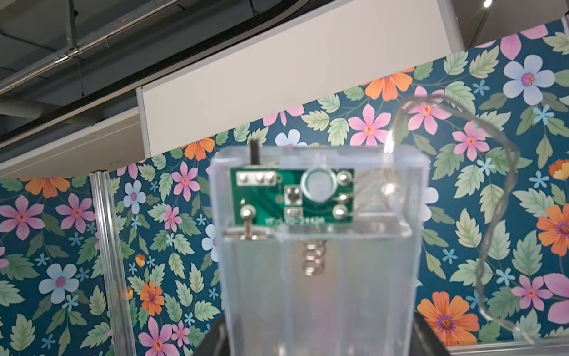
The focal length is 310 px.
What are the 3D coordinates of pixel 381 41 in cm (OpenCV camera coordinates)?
(24.8, -32.1, 72.9)

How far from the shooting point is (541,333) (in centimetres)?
52.9

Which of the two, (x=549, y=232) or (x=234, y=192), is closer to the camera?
(x=234, y=192)

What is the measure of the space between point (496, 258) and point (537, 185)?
0.483 ft

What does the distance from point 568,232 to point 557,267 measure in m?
0.06

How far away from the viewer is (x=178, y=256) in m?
0.86

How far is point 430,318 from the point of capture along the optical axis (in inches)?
23.78

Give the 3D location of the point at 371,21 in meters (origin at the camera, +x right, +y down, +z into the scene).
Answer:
(0.224, -0.374, 0.738)

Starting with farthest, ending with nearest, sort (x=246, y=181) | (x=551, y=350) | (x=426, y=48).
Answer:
(x=426, y=48), (x=551, y=350), (x=246, y=181)

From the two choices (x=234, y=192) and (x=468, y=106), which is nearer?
(x=234, y=192)

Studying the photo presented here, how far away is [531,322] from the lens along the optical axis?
536mm

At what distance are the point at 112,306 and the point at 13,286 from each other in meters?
0.24

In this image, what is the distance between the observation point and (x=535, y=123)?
20.63 inches

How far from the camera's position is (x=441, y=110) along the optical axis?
1.902ft

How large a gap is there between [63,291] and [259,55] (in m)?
0.76

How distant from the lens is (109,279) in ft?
3.05

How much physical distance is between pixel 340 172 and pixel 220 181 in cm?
2.8

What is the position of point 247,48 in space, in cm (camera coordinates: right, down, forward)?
(-10.4, -35.6, 88.0)

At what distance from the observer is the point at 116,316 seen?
92.3 centimetres

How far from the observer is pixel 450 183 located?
1.891 ft

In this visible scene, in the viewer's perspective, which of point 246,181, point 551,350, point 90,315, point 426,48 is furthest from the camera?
point 90,315

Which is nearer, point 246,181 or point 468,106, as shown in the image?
point 246,181

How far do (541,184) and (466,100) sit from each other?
19.6 cm
